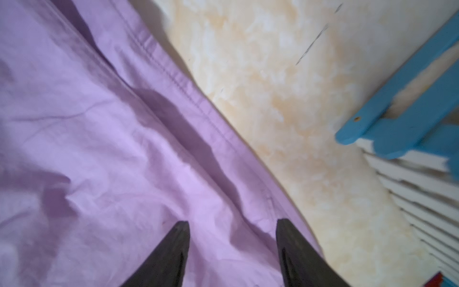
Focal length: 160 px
- If the two vertical halves of the frame changed places, would the part of the puckered lilac cloth located at (123, 157) be found to the right of the centre line?
- Yes
- Does the part of the puckered lilac cloth located at (123, 157) lie within pixel columns width / 2 to width?
- No
